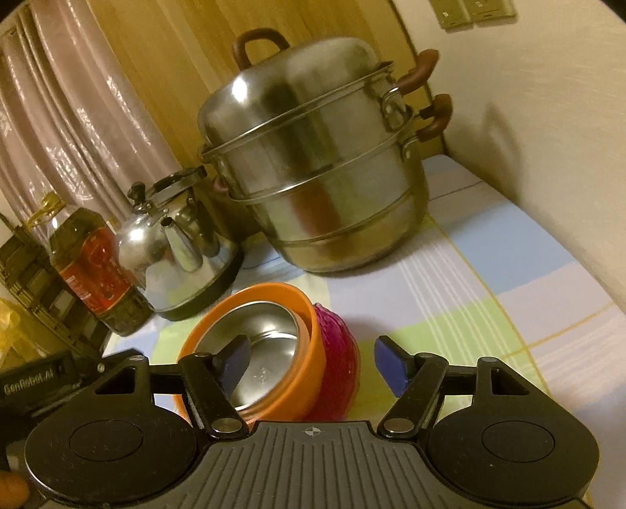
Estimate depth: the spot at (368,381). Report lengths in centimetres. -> About 26.2 cm
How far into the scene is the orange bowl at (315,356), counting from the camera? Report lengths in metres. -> About 0.202 m
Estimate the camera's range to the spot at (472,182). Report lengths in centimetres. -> About 41.4 cm
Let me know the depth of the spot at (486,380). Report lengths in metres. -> About 0.067 m
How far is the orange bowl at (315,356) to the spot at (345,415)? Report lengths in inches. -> About 2.3 in
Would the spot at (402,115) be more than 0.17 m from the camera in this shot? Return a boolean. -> True
